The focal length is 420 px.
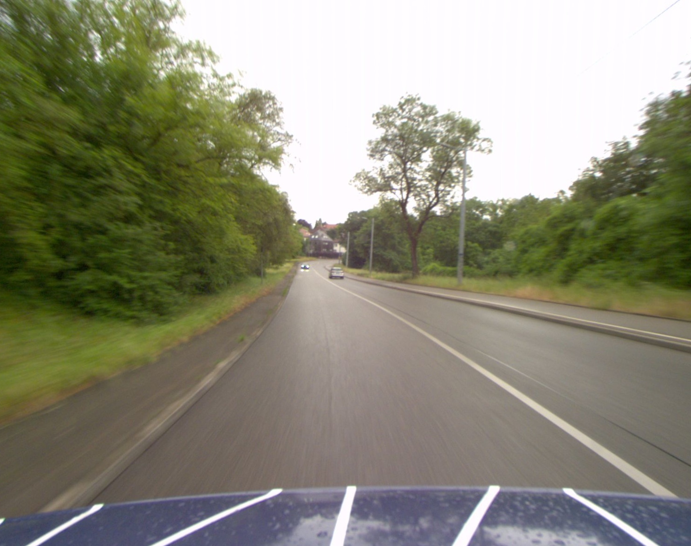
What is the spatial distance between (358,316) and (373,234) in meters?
49.6

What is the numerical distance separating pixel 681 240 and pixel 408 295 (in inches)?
471

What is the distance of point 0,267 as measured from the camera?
952 centimetres

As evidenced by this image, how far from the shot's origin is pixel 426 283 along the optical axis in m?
32.6

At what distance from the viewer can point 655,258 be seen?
14.9 m

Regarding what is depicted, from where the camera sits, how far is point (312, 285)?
36.5 m

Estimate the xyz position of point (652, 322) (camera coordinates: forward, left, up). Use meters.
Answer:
(10.45, -7.73, -1.26)

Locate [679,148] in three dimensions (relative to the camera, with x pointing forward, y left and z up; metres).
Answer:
(13.27, -10.64, 3.96)

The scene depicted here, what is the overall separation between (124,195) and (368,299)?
510 inches

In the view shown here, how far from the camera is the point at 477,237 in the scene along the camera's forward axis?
74.1m

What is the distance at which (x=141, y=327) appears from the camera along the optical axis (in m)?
11.0

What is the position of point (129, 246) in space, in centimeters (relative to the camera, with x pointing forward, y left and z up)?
(1235, 623, 77)

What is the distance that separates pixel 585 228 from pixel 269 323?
50.3 ft

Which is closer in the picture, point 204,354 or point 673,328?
point 204,354

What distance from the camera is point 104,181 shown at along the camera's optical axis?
1158cm

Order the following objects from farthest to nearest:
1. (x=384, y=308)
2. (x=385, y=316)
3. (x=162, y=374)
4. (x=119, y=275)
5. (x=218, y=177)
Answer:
(x=384, y=308) → (x=218, y=177) → (x=385, y=316) → (x=119, y=275) → (x=162, y=374)

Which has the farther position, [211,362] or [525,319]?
[525,319]

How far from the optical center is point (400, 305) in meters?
17.2

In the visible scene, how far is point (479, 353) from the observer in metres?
7.76

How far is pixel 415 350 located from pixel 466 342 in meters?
1.30

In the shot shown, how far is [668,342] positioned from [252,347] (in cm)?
807

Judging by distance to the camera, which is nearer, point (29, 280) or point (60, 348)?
point (60, 348)

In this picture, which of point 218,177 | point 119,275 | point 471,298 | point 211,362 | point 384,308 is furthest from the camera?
point 471,298
